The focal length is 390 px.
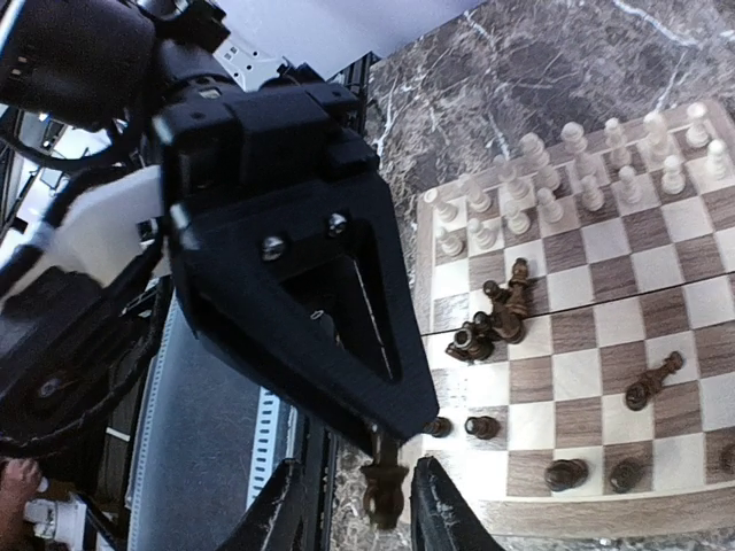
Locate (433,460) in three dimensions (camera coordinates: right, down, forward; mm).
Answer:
(19, 45, 87)

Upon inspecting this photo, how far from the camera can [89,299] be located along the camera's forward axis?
91 millimetres

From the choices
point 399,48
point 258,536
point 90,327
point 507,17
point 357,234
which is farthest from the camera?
point 399,48

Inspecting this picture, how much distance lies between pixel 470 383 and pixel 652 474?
13.7cm

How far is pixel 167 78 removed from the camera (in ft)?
0.465

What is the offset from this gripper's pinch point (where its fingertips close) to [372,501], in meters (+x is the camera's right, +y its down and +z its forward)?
(0.004, 0.013, 0.008)

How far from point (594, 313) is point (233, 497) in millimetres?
416

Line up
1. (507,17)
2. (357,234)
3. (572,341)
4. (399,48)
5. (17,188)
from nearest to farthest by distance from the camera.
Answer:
(357,234) → (572,341) → (507,17) → (399,48) → (17,188)

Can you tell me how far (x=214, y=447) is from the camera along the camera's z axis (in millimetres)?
461

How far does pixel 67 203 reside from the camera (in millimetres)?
93

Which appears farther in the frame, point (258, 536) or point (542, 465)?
point (542, 465)

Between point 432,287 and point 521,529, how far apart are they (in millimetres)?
194

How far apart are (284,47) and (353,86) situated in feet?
0.631

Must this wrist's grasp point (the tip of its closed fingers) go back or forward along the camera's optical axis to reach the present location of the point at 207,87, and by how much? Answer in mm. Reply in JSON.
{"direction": "forward", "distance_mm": 44}

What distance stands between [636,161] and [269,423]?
42.8 centimetres

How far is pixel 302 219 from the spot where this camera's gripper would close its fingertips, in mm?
71

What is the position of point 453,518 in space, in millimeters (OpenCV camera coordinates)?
(19, 46, 65)

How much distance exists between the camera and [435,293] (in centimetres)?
30.8

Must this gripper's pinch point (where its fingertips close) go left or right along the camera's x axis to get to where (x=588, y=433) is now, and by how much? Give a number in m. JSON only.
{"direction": "right", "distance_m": 0.135}

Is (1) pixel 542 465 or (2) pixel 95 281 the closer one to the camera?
(2) pixel 95 281

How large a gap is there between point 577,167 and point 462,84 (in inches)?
9.44

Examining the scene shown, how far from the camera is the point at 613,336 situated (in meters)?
0.203

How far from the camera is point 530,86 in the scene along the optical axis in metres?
0.359

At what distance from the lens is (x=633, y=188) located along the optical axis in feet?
0.699

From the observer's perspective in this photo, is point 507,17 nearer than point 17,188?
Yes

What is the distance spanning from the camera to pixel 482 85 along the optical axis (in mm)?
408

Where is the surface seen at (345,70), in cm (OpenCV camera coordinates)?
(-2.2, -38.7, 67.2)
